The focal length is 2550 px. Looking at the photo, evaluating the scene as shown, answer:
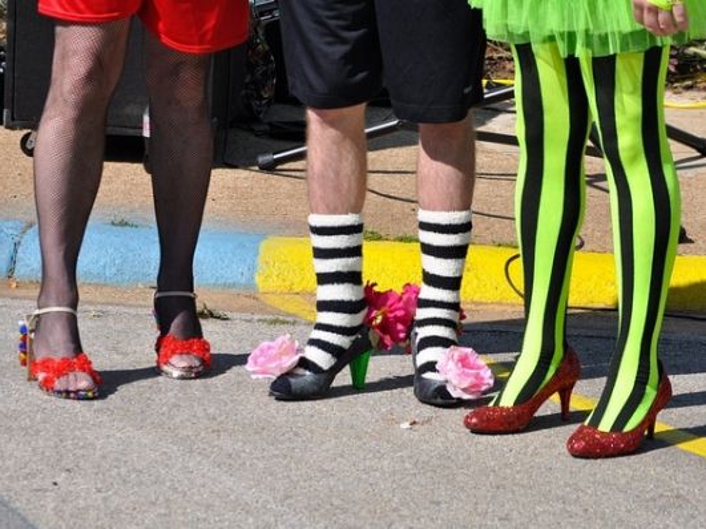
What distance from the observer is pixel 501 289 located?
8672 mm

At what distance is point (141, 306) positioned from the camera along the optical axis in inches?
326

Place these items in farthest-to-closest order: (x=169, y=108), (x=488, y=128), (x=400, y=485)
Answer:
1. (x=488, y=128)
2. (x=169, y=108)
3. (x=400, y=485)

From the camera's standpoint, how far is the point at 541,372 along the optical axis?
6.35 metres

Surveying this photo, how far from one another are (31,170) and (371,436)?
171 inches

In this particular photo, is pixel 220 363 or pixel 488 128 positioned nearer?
pixel 220 363

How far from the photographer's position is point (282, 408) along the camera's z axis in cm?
663

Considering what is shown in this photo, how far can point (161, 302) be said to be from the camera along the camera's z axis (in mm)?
7101

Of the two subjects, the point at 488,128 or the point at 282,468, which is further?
the point at 488,128

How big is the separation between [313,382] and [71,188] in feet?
2.69

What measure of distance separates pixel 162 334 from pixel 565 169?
1451 mm

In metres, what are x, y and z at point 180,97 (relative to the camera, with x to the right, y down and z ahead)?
(-0.47, -0.45, 6.90)

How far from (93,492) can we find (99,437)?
60 centimetres

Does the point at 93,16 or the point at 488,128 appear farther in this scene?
the point at 488,128

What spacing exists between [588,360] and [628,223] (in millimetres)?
1612

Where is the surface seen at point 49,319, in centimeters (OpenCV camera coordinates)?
(-80, 15, 676)

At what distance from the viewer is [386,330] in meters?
6.85

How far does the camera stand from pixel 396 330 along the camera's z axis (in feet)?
22.5

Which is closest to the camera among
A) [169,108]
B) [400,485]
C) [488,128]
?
[400,485]

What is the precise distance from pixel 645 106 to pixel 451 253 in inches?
37.6

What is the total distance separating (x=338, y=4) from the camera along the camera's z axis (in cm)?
642

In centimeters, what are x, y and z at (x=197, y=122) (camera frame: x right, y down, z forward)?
(-43, -39, 697)

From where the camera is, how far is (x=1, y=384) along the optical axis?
6750mm
